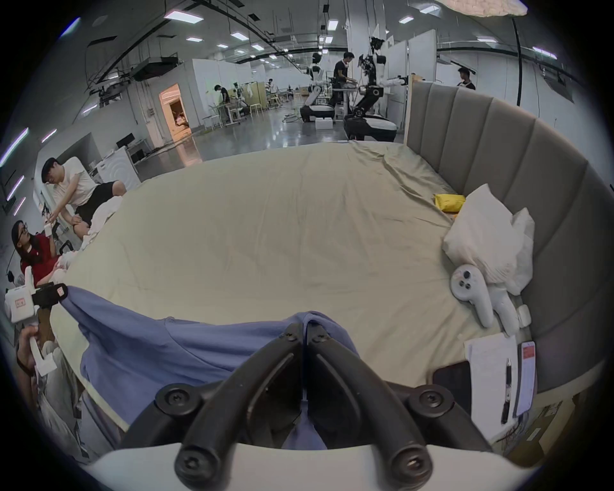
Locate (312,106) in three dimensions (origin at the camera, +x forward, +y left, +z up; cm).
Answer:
(290.8, -10.2, 276.4)

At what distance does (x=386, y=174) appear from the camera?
539 mm

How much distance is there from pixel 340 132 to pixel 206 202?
270.1cm

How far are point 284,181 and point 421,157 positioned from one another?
589 millimetres

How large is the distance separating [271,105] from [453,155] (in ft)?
20.924

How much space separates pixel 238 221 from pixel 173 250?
0.195 m

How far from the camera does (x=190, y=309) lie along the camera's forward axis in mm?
289

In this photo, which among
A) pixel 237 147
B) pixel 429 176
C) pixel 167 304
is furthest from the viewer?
pixel 237 147

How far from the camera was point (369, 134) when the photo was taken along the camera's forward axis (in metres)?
1.882

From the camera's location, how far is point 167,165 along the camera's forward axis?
116.44 inches

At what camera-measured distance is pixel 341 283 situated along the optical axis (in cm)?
30.9

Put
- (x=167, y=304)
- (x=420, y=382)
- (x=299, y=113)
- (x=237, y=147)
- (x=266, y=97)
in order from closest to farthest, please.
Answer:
1. (x=420, y=382)
2. (x=167, y=304)
3. (x=237, y=147)
4. (x=299, y=113)
5. (x=266, y=97)

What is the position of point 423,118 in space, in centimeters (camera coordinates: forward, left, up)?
(52.4, -47.9, 52.7)

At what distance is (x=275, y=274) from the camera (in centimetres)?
33.2

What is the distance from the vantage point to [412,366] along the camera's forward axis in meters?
0.201

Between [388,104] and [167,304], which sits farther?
[388,104]

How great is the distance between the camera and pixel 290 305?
0.289m

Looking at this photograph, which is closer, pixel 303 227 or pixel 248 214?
pixel 303 227

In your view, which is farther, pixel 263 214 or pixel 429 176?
pixel 429 176

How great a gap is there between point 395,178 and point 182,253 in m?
0.656

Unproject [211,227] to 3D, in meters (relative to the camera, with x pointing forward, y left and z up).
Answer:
(0.438, 0.253, 0.049)

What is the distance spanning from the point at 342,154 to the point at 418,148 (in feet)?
1.169

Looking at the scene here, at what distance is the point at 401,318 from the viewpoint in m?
0.253
